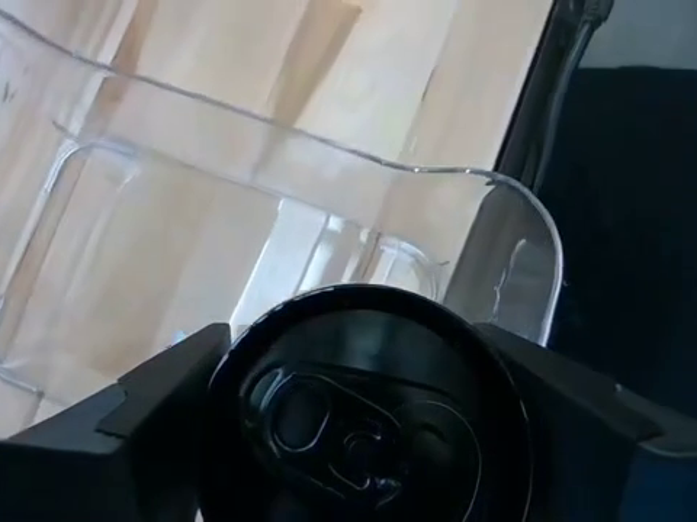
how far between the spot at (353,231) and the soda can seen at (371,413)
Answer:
7.5 in
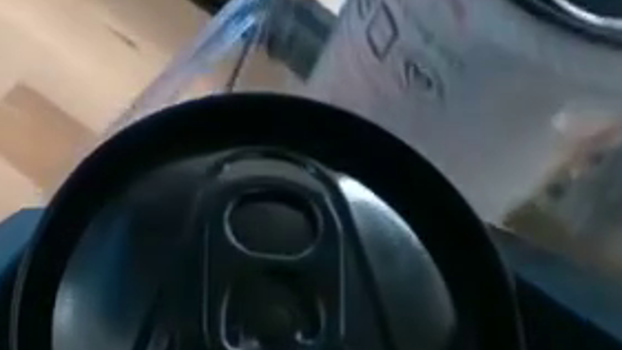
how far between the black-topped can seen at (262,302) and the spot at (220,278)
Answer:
0.2 in
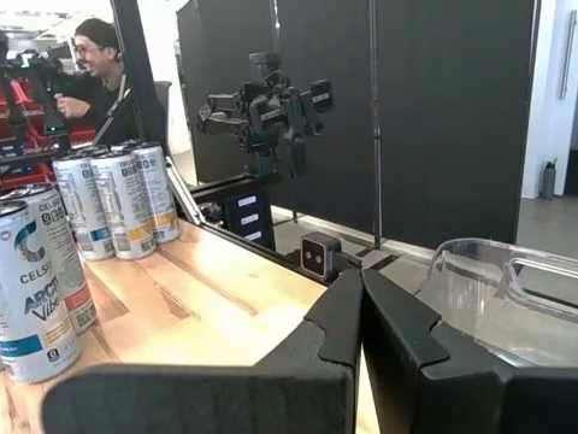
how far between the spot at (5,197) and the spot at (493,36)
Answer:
75.7 in
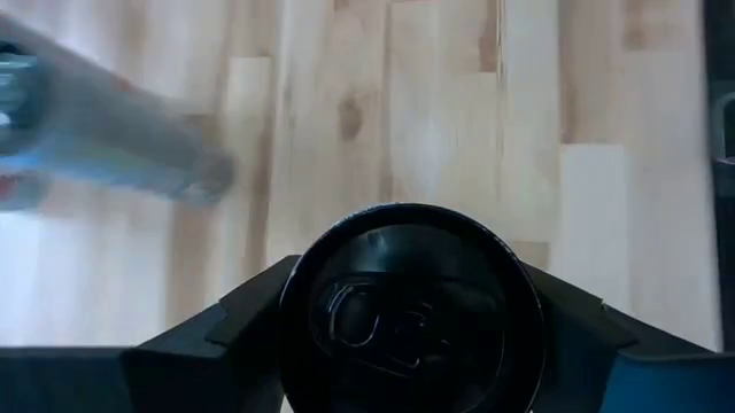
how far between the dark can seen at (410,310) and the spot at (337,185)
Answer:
8.7 in
